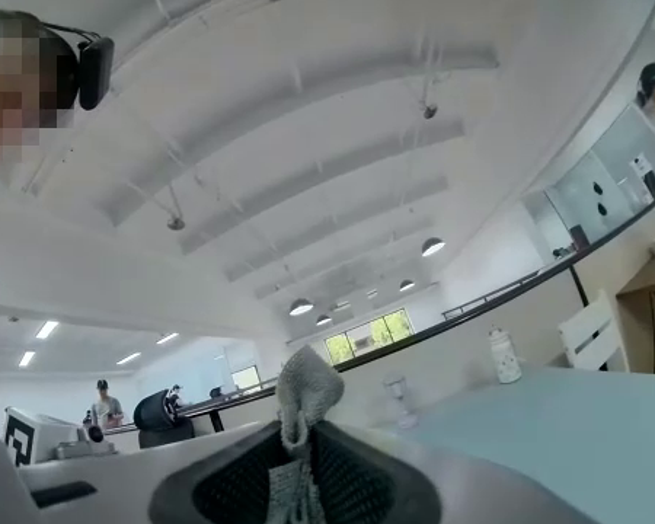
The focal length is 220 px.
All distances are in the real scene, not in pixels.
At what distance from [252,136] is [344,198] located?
1571 millimetres

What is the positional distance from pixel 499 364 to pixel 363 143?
2.765 m

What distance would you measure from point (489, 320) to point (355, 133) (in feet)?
8.304

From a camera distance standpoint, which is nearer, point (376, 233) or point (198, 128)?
point (198, 128)

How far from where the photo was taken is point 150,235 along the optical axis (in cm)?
246.3

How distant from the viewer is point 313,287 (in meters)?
4.857

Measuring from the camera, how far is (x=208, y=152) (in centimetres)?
208.3

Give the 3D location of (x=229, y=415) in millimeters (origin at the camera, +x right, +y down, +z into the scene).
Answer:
(-416, 641, 718)

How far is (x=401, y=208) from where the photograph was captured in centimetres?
377.7

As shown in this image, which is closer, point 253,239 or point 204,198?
point 204,198

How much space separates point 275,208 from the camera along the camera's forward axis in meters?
2.949

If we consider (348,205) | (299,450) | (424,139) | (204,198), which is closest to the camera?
(299,450)

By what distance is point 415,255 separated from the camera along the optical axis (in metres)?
4.691

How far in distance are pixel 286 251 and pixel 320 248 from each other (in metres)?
0.678

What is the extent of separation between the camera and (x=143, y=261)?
2.586 meters

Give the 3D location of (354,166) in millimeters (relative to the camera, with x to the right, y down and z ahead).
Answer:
(361, -1261, 2875)

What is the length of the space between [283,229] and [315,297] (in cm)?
209.6

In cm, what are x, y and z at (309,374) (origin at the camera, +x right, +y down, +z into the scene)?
(-0.8, 5.4, 9.5)

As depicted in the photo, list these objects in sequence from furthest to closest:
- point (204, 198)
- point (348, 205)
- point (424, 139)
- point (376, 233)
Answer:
point (376, 233) > point (348, 205) > point (424, 139) > point (204, 198)

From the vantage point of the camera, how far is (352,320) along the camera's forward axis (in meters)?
4.565

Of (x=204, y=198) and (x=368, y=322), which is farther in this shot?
(x=368, y=322)

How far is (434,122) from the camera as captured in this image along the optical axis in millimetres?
2635

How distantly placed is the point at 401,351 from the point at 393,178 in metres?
3.077
